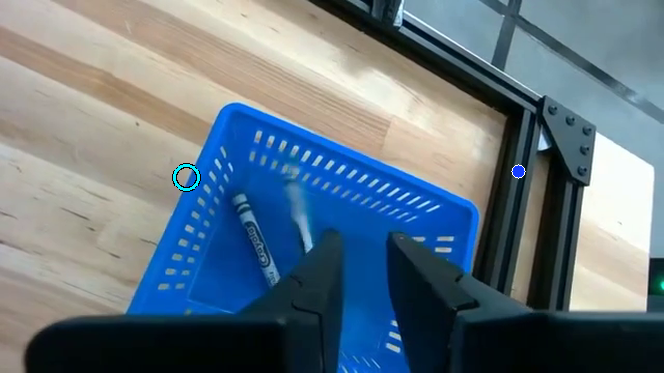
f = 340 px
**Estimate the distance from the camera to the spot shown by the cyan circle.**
~20.3 cm

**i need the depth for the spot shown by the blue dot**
~26.2 cm

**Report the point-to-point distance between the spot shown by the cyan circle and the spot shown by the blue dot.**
~24.1 cm

